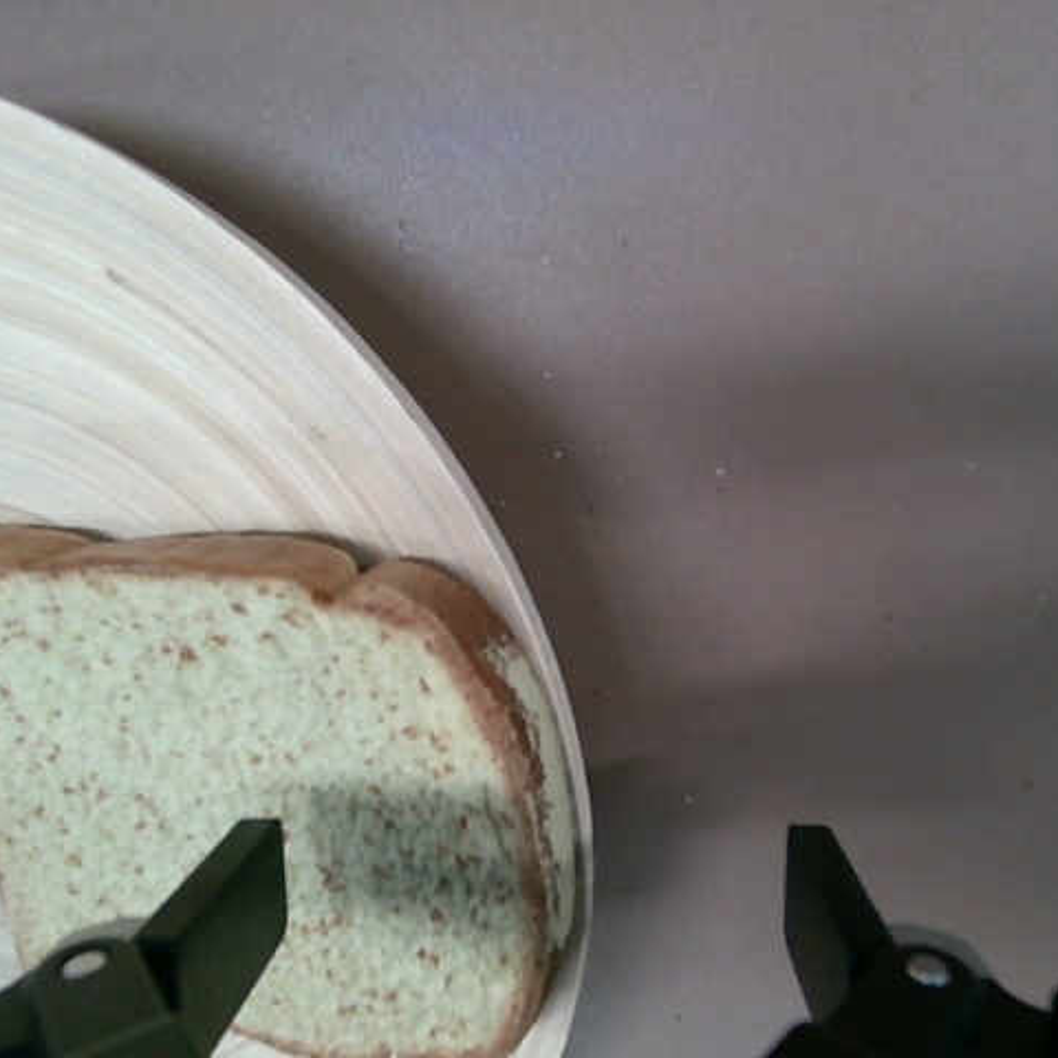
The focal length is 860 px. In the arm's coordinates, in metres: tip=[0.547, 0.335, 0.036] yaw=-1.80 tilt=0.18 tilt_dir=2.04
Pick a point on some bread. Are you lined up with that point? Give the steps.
Bread: at (139, 695)
Going straight down, the gripper lands at: (542, 843)
Gap right in the image ≈ -0.075 m
Gap up in the image ≈ 0.031 m
Image right, in the arm's axes = (cos(yaw), sin(yaw)) = (cos(-1.80), sin(-1.80)) = (-0.227, -0.974)
Image up, in the arm's axes = (-sin(yaw), cos(yaw)) = (0.974, -0.227)
Move = gap right · image right + gap up · image up = -0.075 · (-0.227, -0.974) + 0.031 · (0.974, -0.227) = (0.047, 0.066) m
Goal = tip + move = (0.547, 0.335) + (0.047, 0.066) = (0.594, 0.401) m
Distance to move = √(0.047² + 0.066²) = 0.081 m
Lined up (within 0.02 m)? 0.081 ≥ 0.02, so no
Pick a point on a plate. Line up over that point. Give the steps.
Plate: at (111, 364)
Going straight down, the gripper lands at: (542, 843)
Gap right in the image ≈ -0.085 m
Gap up in the image ≈ 0.091 m
Image right, in the arm's axes = (cos(yaw), sin(yaw)) = (cos(-1.80), sin(-1.80)) = (-0.227, -0.974)
Image up, in the arm's axes = (-sin(yaw), cos(yaw)) = (0.974, -0.227)
Move = gap right · image right + gap up · image up = -0.085 · (-0.227, -0.974) + 0.091 · (0.974, -0.227) = (0.108, 0.062) m
Goal = tip + move = (0.547, 0.335) + (0.108, 0.062) = (0.655, 0.397) m
Distance to move = √(0.108² + 0.062²) = 0.125 m
Lined up before the move (within 0.02 m)? 0.125 ≥ 0.02, so no
